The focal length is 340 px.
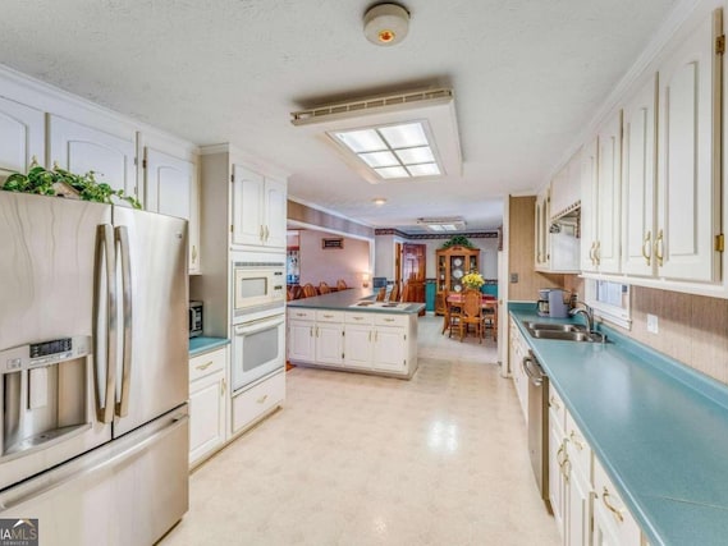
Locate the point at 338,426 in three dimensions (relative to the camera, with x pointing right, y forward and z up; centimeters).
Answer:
(-23, 300, -136)

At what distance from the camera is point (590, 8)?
118 centimetres

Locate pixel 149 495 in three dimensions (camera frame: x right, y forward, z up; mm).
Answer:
(-1044, 1646, -1080)

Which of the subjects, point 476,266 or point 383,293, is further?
point 476,266

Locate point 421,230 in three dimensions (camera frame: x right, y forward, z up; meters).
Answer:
(1.56, 9.16, 1.15)

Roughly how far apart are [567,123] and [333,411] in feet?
9.96

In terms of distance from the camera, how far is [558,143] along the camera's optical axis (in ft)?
8.19

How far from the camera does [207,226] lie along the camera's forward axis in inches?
105

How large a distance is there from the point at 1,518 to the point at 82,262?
0.93 meters

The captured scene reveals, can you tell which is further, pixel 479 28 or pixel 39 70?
pixel 39 70

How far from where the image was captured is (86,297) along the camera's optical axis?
1.41m

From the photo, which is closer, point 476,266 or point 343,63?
point 343,63

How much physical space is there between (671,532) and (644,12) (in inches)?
62.8

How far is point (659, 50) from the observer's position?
131 centimetres

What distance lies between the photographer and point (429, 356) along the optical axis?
5245 mm

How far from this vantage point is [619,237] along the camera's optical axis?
63.8 inches

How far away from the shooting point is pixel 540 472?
77.8 inches

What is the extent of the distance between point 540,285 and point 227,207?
11.9ft

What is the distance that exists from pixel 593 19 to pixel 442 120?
74 centimetres

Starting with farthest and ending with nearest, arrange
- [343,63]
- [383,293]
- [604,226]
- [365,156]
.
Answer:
[383,293] > [365,156] > [604,226] > [343,63]

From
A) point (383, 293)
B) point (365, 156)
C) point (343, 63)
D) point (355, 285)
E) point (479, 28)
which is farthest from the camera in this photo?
point (355, 285)

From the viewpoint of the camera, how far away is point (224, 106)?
197 cm

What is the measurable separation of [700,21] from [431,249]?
8460 mm
